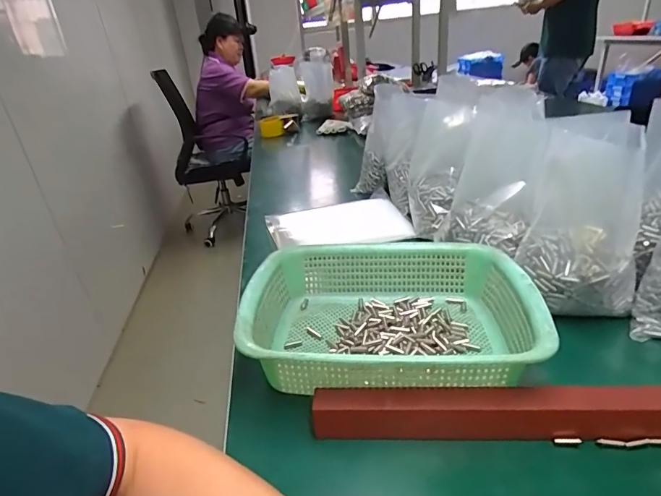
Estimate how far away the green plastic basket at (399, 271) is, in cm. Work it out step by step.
Endpoints: (234, 327), (550, 312)
True size ≈ 35.4 cm
Size in pixels = √((550 − 234)² + (327 − 312)²) = 316 px
Focal length ≈ 420 px
Depth = focal length × true size / size in pixels = 420 × 35.4 / 316 = 47.1 cm
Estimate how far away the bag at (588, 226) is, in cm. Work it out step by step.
Endpoints: (589, 114), (572, 316)
True size ≈ 24.3 cm
Size in pixels = √((589 − 572)² + (316 − 114)²) = 203 px
Depth = focal length × true size / size in pixels = 420 × 24.3 / 203 = 50.3 cm
